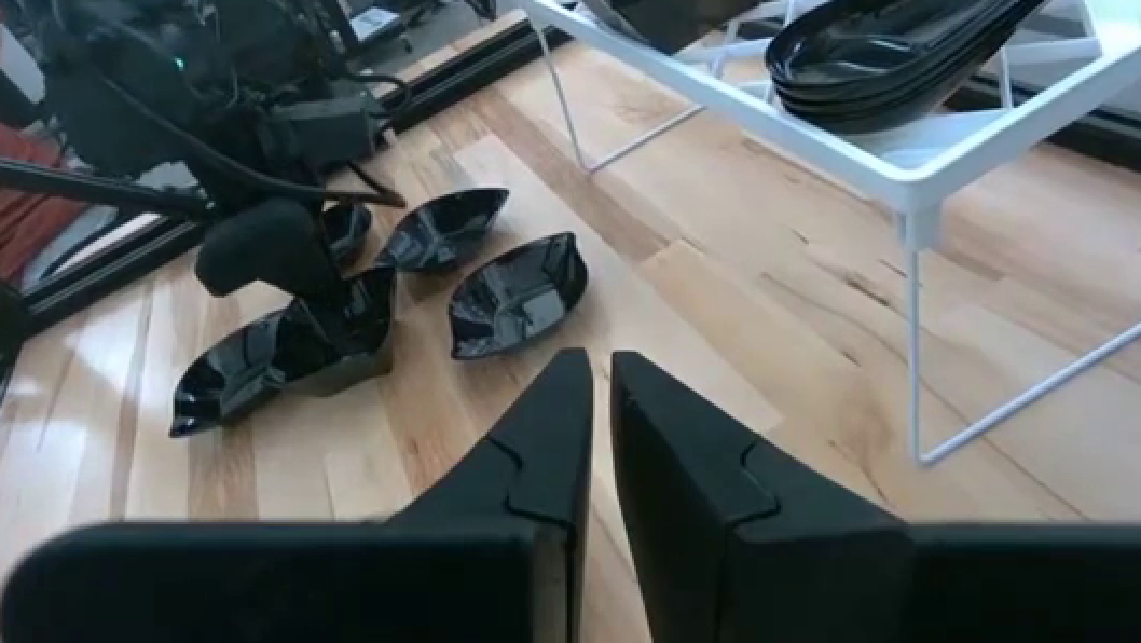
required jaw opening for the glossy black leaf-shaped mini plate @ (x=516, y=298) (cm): 8.9
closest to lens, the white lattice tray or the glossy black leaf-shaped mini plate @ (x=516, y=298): white lattice tray
